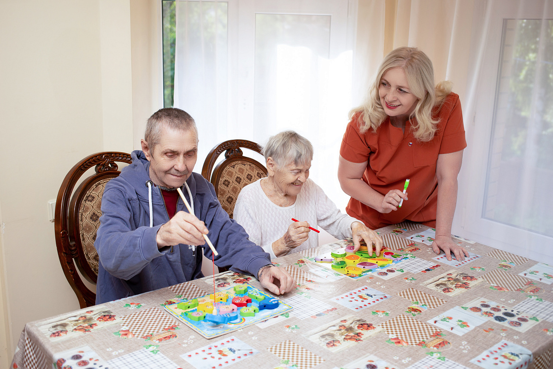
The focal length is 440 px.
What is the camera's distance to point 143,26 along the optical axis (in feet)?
9.43

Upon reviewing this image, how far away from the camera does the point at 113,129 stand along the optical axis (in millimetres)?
2129

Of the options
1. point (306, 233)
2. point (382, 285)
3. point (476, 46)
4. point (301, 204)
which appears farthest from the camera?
point (476, 46)

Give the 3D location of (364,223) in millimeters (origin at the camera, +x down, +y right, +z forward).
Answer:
(193, 436, 2162)

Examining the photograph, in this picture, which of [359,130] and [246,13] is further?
[246,13]

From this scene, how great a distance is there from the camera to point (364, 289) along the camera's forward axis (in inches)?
55.6

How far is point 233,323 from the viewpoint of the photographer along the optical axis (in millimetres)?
1167

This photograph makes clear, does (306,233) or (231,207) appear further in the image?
(231,207)

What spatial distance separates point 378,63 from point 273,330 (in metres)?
2.44

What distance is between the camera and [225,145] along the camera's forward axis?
2320 millimetres

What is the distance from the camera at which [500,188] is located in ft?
8.68

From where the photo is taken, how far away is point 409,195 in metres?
2.01

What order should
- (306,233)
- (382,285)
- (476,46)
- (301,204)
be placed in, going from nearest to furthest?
(382,285) → (306,233) → (301,204) → (476,46)

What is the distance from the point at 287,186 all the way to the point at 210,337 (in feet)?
3.22

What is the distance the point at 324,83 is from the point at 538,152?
1418 millimetres

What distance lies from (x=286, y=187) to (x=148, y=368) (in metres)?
1.14

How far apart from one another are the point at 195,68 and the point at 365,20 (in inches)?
48.8

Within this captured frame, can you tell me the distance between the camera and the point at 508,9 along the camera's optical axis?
2488 millimetres

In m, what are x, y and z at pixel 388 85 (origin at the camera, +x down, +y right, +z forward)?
(-0.43, 0.49, 1.90)

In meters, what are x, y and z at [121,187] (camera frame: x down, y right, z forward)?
(0.01, -0.53, 1.48)

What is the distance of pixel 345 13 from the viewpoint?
3.06 metres

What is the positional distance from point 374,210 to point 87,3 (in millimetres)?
1651

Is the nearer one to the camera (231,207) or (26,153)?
(26,153)
